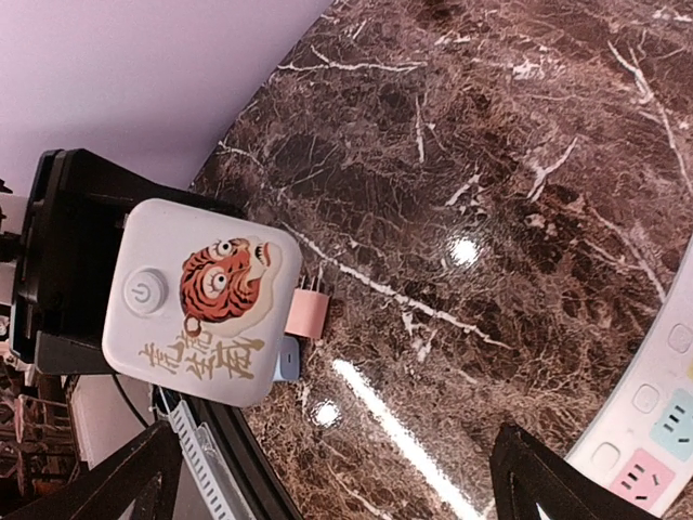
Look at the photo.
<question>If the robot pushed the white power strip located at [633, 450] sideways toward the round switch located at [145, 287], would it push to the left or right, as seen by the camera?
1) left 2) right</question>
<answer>1</answer>
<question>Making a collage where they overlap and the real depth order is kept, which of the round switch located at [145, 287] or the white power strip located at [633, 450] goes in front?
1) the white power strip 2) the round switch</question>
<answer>2</answer>
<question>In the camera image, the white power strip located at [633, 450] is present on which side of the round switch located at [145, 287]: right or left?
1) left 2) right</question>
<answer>2</answer>
